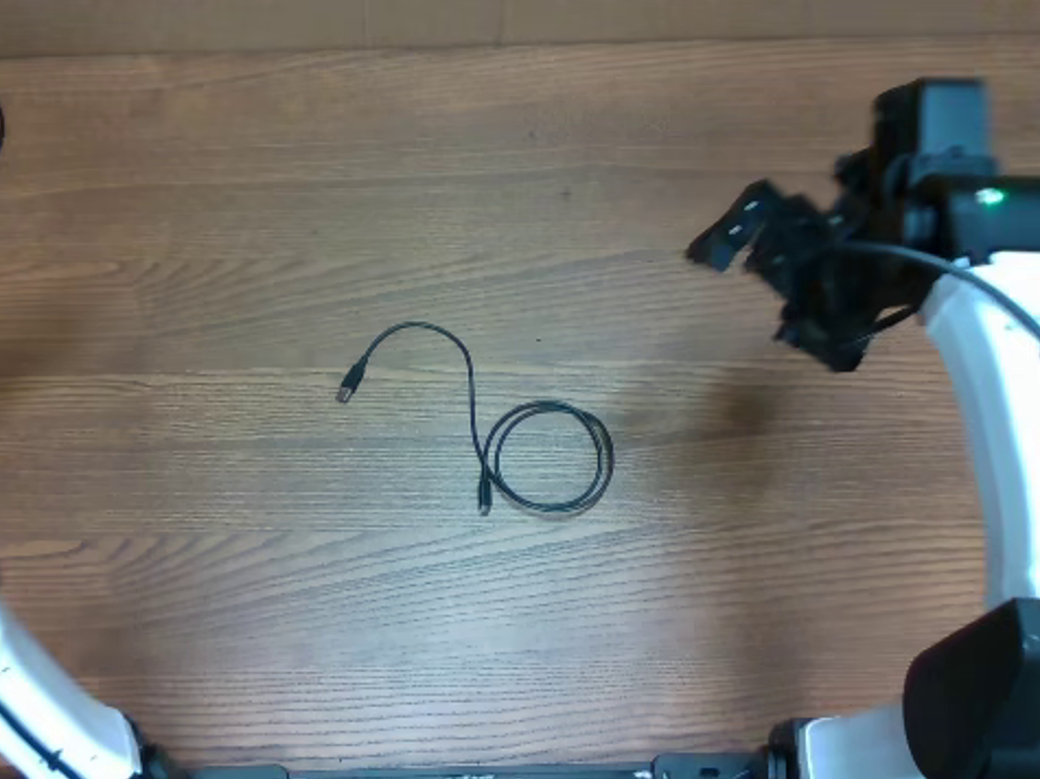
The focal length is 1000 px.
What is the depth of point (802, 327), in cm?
69.6
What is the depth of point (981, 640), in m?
0.435
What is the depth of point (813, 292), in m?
0.662
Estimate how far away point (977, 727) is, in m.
0.435
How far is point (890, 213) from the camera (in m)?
0.545
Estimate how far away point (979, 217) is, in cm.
50.0
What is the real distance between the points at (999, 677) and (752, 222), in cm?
36.0
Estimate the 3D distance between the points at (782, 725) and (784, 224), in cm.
35.6
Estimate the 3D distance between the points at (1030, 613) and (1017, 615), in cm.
0.5
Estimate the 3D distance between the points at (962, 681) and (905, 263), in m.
0.221
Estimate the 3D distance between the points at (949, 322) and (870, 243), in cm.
11.2
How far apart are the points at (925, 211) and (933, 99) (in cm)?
9.2
